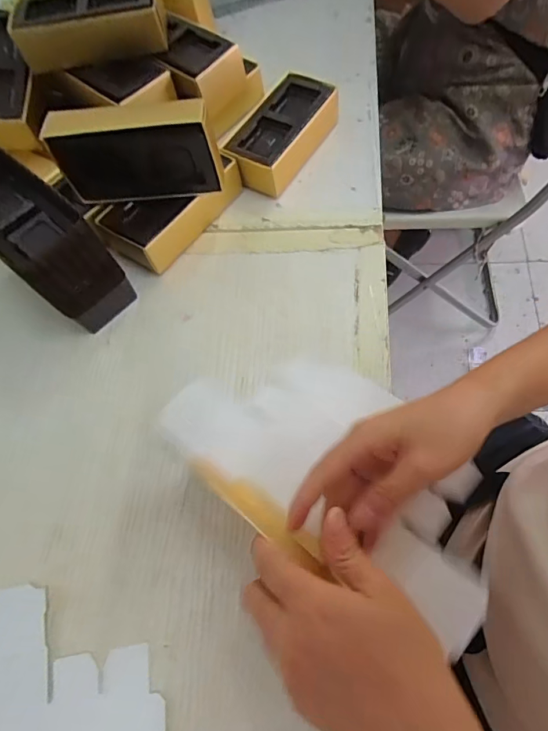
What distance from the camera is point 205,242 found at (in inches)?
15.84

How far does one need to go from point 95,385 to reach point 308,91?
0.32 meters

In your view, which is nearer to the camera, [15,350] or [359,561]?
[359,561]

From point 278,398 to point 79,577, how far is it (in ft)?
0.58

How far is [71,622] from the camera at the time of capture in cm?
27.3

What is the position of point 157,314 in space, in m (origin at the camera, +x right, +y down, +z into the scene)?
(-0.091, -0.037, 0.377)

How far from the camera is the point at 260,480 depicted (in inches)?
11.67

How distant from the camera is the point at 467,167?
68.7 centimetres

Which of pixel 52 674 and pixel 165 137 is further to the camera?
pixel 165 137

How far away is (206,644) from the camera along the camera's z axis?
25.4 cm

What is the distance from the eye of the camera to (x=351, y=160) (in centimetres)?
42.1

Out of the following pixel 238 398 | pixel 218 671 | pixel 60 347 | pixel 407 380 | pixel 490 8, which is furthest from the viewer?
pixel 407 380

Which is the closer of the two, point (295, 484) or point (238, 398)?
point (295, 484)

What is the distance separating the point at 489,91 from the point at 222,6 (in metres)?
0.39

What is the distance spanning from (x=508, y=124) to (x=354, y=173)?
40.9 centimetres

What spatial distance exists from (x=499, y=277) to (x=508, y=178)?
1.590ft

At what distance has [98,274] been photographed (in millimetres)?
345

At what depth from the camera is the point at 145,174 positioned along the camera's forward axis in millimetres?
376

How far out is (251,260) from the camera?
389 mm

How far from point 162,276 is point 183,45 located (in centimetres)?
21.4

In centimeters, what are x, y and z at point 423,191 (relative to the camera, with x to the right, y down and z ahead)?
(25.3, -27.9, 71.9)

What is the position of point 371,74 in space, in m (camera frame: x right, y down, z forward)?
(0.107, -0.295, 0.473)

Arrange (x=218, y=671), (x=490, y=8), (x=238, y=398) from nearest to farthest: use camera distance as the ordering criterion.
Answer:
(x=218, y=671) < (x=238, y=398) < (x=490, y=8)
